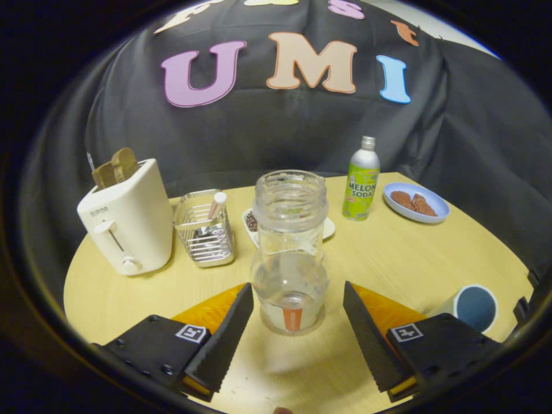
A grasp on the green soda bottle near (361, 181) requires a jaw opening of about 6 cm.
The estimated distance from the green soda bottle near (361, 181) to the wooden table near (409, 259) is 18 cm.
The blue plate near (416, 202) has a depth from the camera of 43 cm.
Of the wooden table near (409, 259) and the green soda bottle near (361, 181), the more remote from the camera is the green soda bottle.
